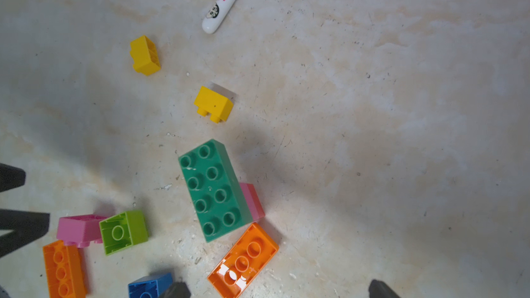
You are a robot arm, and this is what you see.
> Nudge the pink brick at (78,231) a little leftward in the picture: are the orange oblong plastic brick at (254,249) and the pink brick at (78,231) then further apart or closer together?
further apart
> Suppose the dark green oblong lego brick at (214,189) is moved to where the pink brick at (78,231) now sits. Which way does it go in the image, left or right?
left
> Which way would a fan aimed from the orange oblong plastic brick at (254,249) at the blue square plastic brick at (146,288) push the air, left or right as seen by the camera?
left
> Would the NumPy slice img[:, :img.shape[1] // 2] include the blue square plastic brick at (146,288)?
yes
